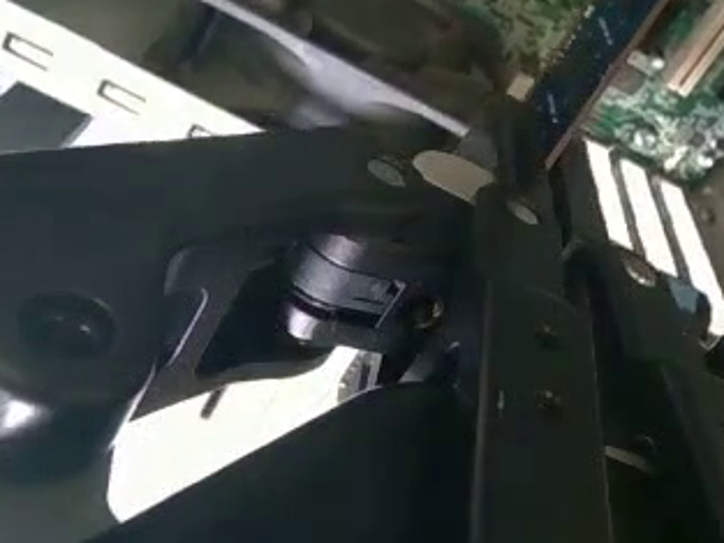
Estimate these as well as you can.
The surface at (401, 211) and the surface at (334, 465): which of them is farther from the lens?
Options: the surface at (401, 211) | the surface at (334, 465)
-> the surface at (401, 211)
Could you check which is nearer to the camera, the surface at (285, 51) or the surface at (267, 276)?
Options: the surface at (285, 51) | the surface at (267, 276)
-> the surface at (267, 276)
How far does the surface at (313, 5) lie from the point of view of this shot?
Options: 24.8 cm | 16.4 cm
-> 24.8 cm
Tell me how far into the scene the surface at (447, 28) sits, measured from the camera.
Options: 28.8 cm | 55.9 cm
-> 28.8 cm
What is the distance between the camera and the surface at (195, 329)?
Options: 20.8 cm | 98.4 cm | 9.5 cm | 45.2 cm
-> 9.5 cm
